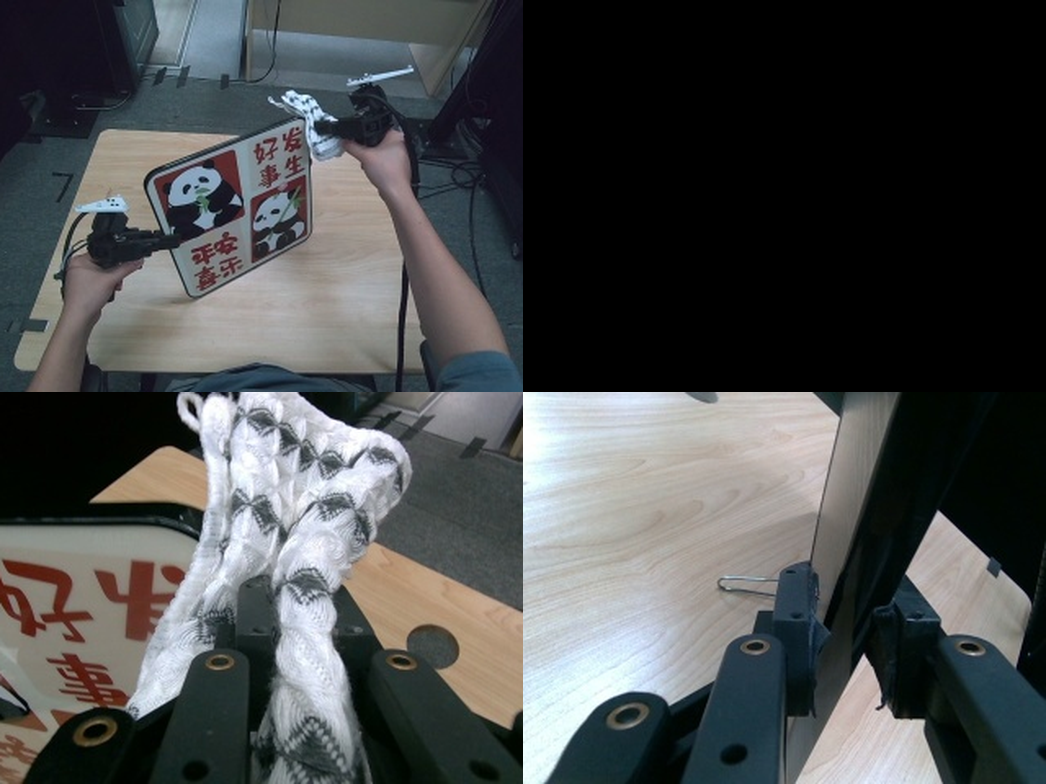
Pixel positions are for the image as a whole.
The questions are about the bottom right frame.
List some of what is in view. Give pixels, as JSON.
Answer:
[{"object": "thin wire clip", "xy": [745, 585]}]

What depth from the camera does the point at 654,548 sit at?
28.1 cm

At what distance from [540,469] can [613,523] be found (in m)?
0.07

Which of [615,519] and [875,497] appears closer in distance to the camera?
[875,497]

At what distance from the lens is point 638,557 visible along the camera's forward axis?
0.884 feet

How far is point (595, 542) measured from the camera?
26.1cm

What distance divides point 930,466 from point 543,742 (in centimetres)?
21.5

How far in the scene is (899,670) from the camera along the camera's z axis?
80 mm

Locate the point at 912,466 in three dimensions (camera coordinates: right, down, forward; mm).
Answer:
(23, -22, 63)

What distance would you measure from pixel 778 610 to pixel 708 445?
35.6cm

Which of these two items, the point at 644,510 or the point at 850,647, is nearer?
the point at 850,647

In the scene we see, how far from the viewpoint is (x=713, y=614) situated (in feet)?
0.88

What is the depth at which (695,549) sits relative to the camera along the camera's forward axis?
298 millimetres

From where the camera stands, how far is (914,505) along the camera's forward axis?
6.7 centimetres

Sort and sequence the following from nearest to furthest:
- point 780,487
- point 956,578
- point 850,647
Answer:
point 850,647
point 780,487
point 956,578

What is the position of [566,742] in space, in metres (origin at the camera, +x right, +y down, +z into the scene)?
(-0.112, 0.079, 0.187)

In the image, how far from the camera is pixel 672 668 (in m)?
0.23

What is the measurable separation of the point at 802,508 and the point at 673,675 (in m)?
0.24
